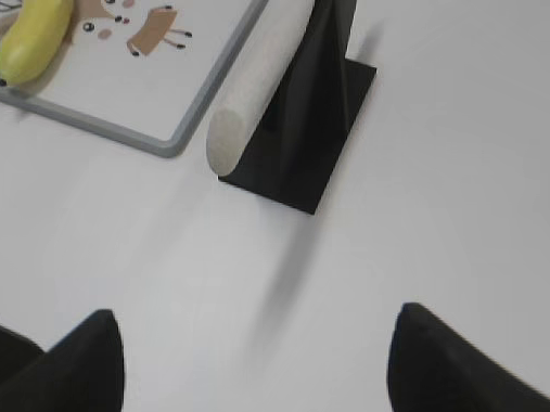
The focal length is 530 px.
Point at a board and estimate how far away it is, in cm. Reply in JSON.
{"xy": [138, 89], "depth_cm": 43.1}
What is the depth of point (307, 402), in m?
0.327
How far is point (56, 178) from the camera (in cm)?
39.7
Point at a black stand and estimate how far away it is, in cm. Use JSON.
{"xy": [292, 152], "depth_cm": 37.8}
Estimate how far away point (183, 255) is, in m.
0.370
